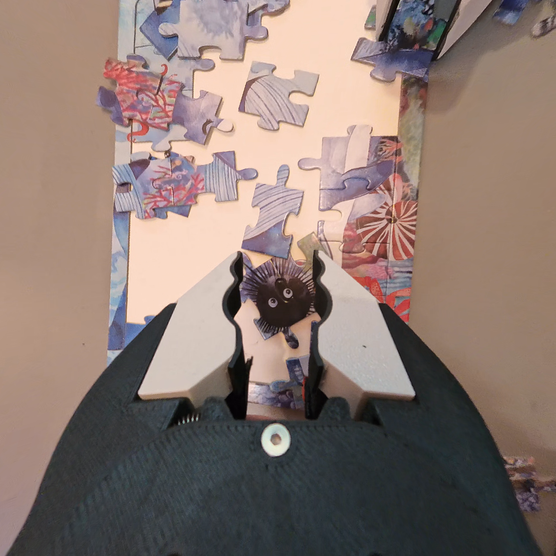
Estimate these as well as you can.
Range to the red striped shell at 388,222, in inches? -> 6.0 inches
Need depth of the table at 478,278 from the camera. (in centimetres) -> 14.6 centimetres
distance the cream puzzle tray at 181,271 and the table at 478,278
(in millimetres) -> 199 millimetres
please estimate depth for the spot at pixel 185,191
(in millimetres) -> 170 millimetres
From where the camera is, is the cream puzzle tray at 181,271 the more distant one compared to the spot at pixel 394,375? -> Yes
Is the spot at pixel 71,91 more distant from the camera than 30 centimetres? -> No
